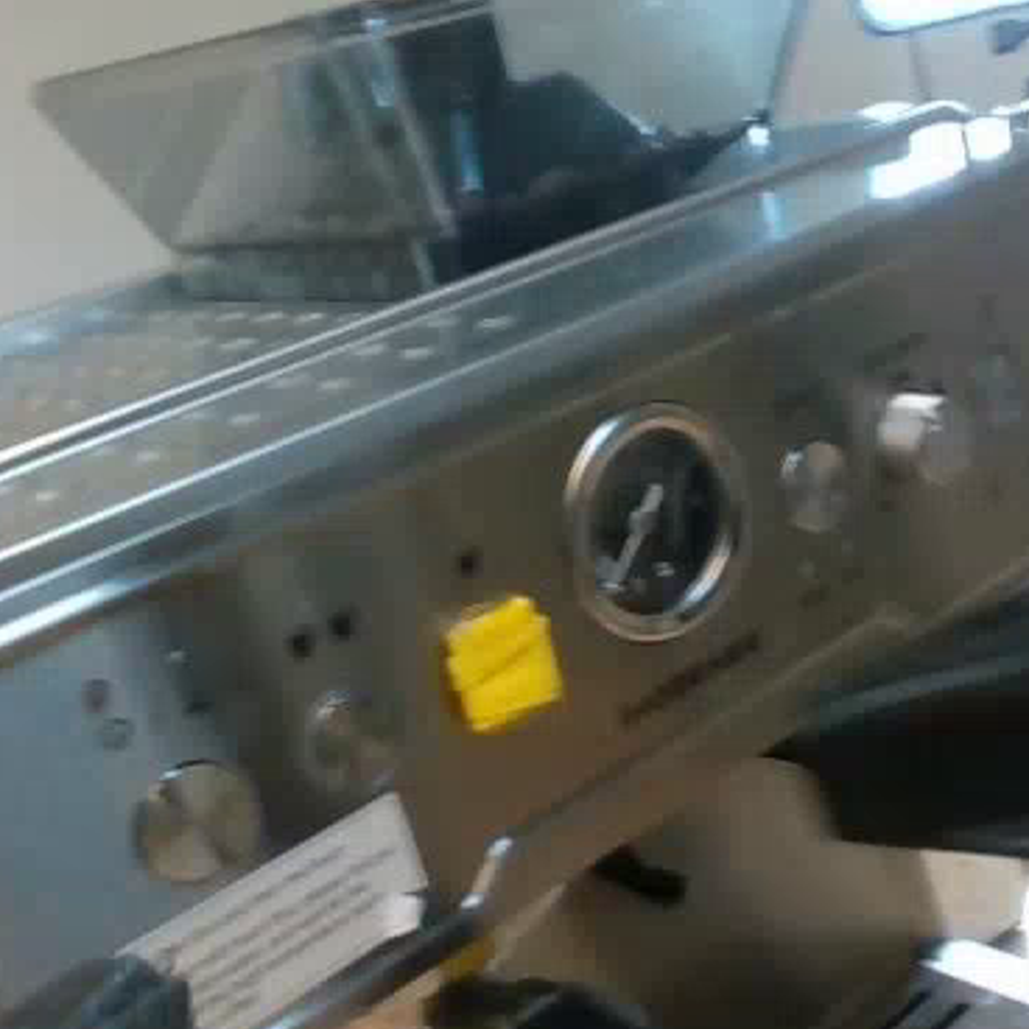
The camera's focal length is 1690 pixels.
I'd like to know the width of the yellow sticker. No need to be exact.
2 centimetres
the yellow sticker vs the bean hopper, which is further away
the bean hopper
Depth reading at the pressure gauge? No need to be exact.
32 centimetres
